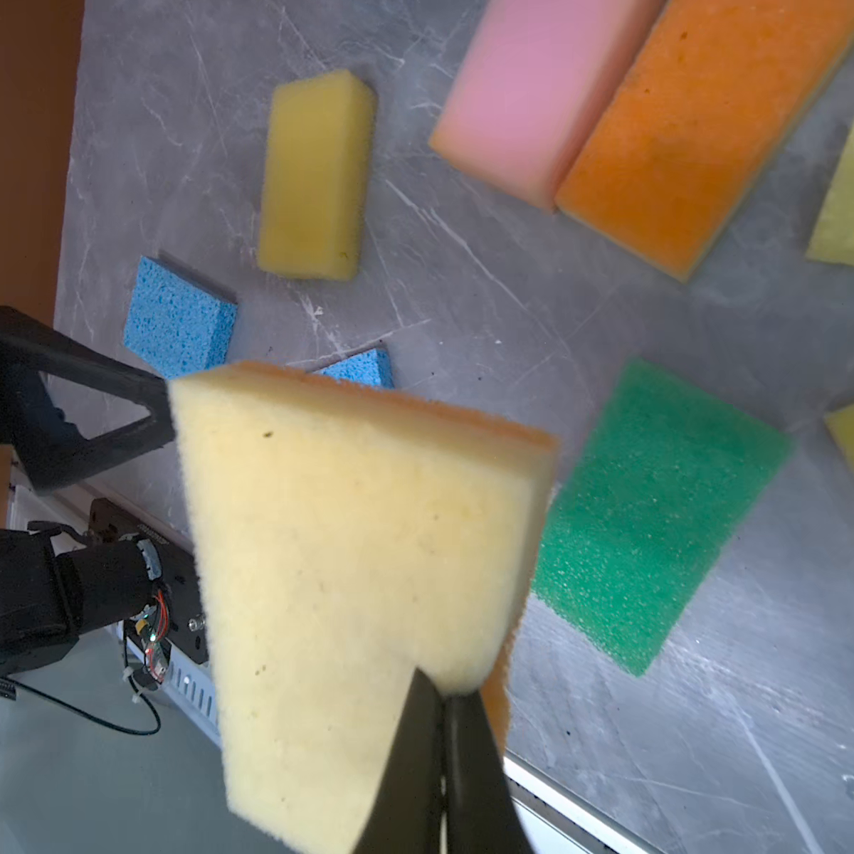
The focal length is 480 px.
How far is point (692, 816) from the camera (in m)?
0.22
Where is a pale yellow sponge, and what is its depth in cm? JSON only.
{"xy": [324, 108], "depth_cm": 29.0}
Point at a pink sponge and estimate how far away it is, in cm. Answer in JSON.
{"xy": [552, 51], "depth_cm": 21.5}
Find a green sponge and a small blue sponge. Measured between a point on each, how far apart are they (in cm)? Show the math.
Green sponge: pixel (680, 460), depth ~ 20.0 cm
Small blue sponge: pixel (177, 330), depth ~ 38.6 cm
Difference in the image plane ~ 32.3 cm
Depth difference = 38.6 - 20.0 = 18.6 cm
Total distance = sqrt(difference in the image plane**2 + depth difference**2) = sqrt(32.3**2 + 18.6**2) = 37.3 cm
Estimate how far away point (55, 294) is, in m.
0.58
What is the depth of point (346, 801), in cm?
10.5
